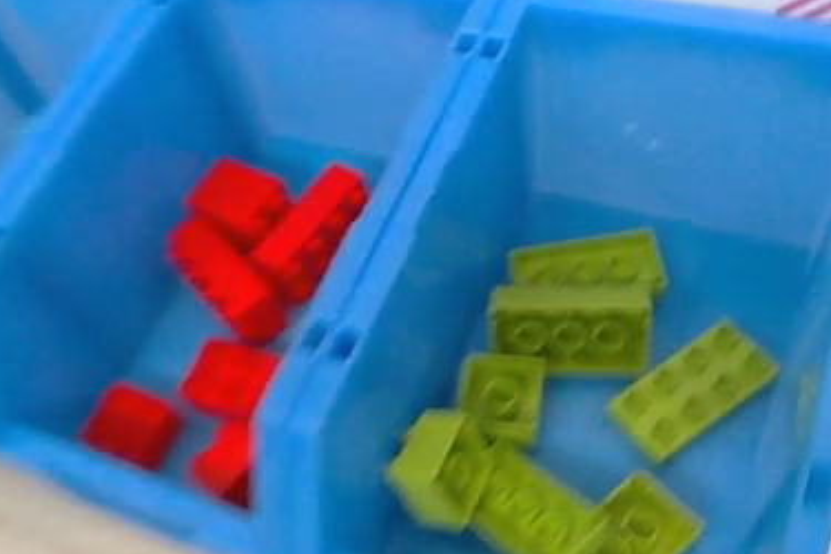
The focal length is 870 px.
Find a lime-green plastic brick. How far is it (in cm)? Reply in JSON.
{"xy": [723, 368], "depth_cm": 35.2}
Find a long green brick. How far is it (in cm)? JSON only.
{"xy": [645, 528], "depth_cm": 32.0}
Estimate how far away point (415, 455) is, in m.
0.323
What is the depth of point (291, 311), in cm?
41.7
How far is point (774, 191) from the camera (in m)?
0.359
